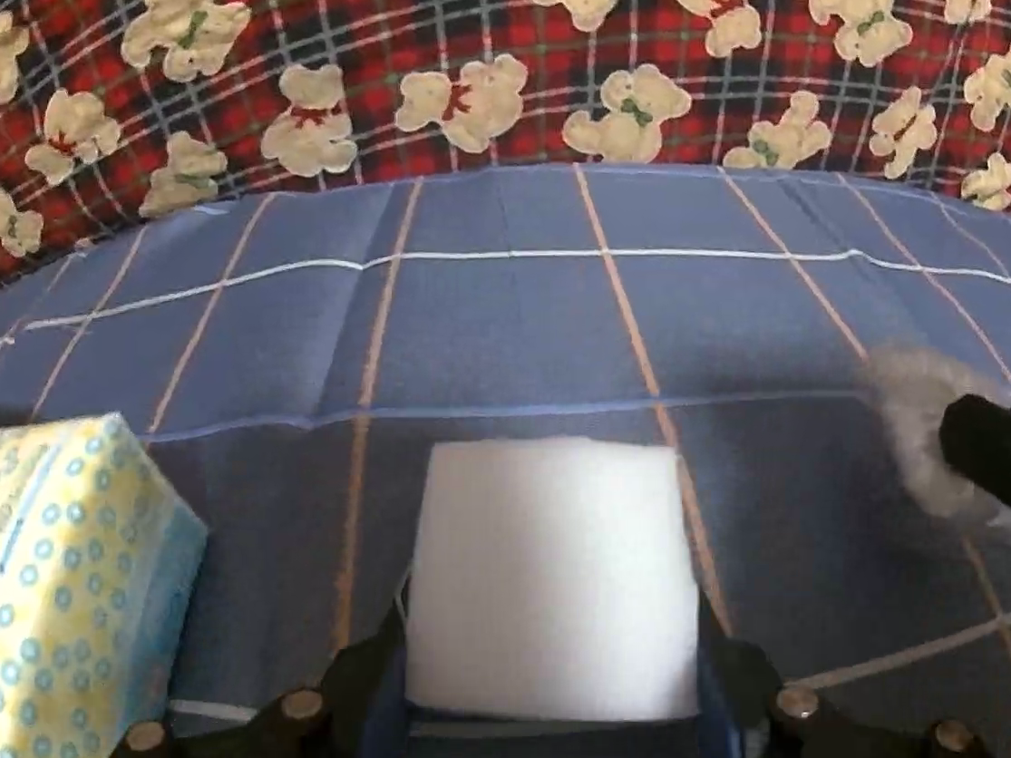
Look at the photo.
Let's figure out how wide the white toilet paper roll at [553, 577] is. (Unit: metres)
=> 0.054 m
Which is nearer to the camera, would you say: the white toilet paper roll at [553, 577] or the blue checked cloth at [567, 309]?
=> The white toilet paper roll
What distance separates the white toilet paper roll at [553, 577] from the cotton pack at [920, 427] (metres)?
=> 0.094 m
